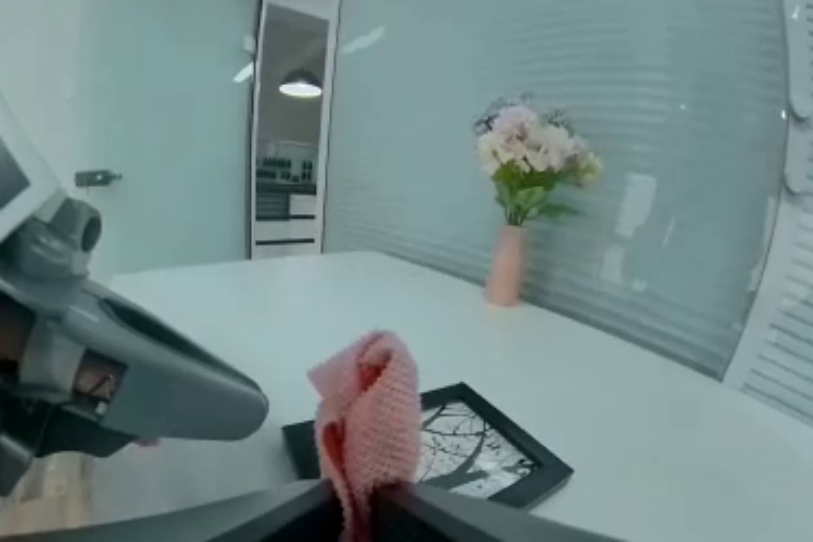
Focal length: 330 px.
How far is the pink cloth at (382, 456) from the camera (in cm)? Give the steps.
True span ~ 3.4 cm
Opposite edges: (321, 464), (422, 452)
Span in the image = sqrt((422 - 321)**2 + (464 - 452)**2) = 102 px
Distance = focal length * true span / span in the image = 330 * 3.4 / 102 = 11.0 cm
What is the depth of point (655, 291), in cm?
37.2
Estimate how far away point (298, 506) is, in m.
0.083
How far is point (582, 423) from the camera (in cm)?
23.3
